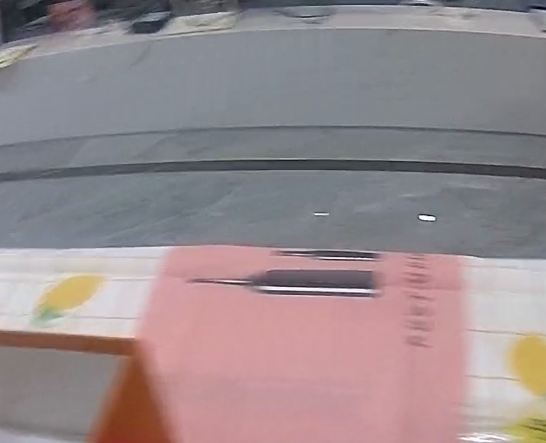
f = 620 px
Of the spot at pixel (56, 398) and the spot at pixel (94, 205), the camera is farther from the spot at pixel (94, 205).
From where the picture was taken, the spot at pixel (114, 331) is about 1.7 ft away.
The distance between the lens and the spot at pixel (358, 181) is 4.8 ft.
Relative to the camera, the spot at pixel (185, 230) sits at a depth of 4.5 ft.
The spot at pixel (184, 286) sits 1.9 ft from the camera.
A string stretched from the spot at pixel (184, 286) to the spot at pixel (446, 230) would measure 2.8 ft.
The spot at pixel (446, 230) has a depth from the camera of 4.2 ft.
